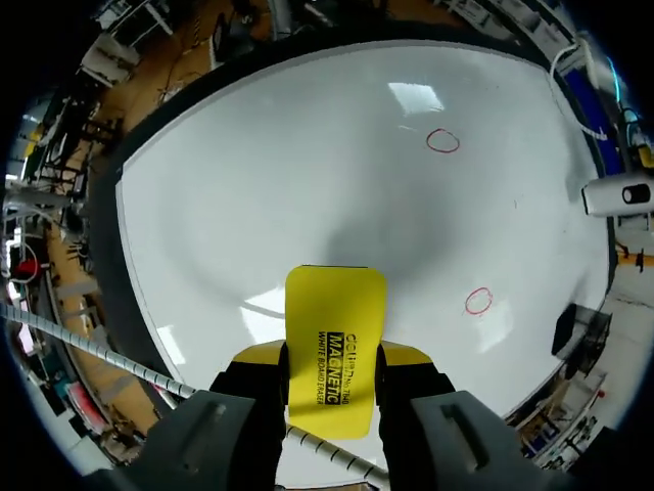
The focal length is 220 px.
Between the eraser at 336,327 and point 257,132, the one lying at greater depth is point 257,132.
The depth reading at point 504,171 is 6.7 inches.
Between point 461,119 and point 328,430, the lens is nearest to point 328,430.
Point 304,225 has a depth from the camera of 6.9 inches.
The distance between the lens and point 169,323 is 7.1 inches.
